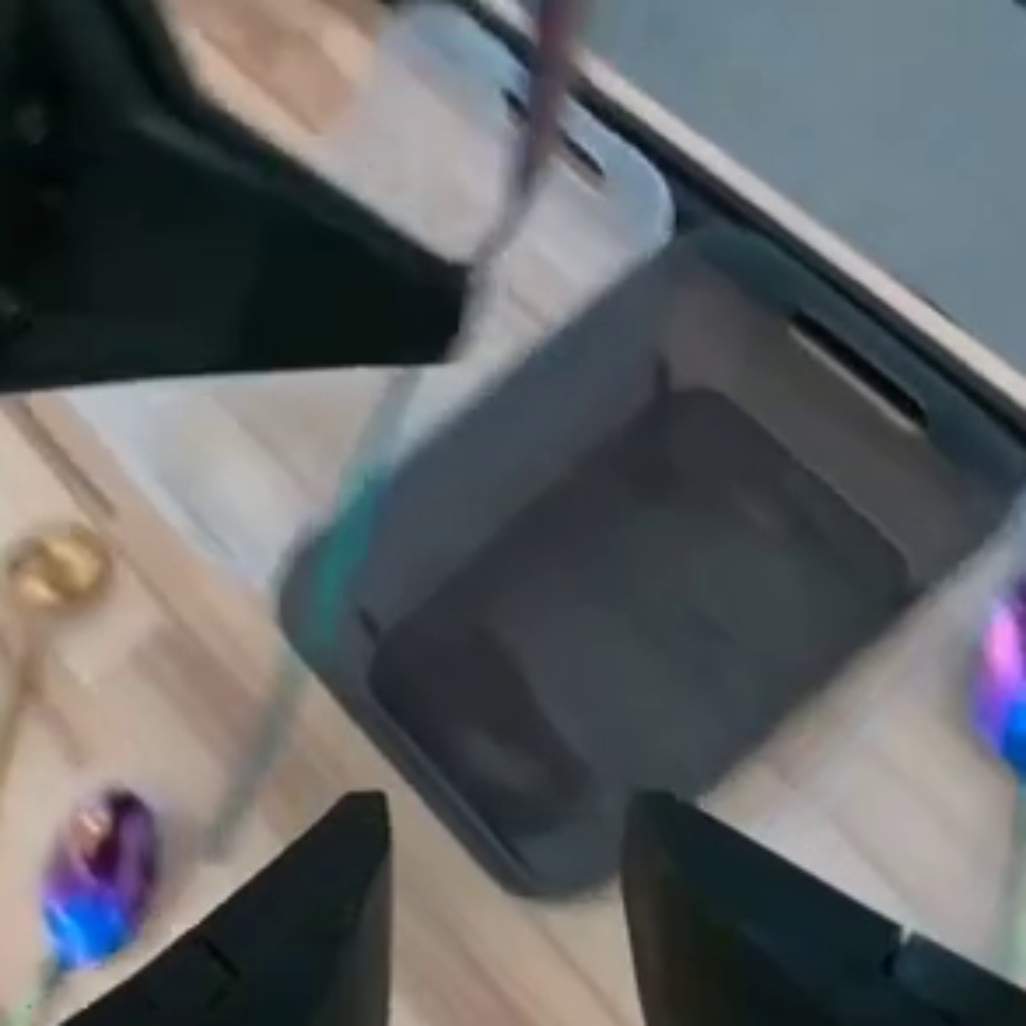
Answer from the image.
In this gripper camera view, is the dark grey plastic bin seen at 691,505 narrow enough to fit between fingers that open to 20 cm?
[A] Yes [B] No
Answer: A
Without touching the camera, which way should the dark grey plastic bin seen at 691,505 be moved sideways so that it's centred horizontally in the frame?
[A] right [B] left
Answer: B
